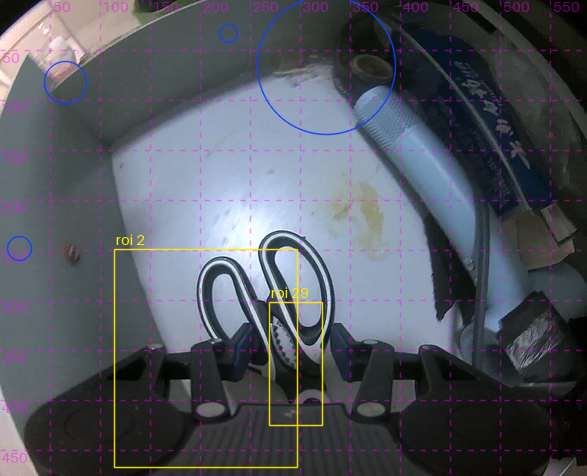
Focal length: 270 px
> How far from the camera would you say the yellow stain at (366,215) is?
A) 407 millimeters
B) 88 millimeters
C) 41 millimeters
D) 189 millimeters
D) 189 millimeters
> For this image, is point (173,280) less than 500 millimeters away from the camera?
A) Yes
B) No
A) Yes
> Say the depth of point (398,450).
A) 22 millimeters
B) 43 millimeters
B) 43 millimeters
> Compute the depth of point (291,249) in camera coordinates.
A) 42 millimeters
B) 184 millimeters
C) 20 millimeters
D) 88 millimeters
B) 184 millimeters
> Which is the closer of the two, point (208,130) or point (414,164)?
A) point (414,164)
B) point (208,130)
A) point (414,164)
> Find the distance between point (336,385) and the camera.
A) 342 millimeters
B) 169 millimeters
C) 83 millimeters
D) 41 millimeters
B) 169 millimeters
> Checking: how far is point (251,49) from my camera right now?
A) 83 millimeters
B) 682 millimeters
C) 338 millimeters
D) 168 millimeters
D) 168 millimeters
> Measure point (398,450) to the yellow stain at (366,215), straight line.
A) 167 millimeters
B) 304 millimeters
A) 167 millimeters
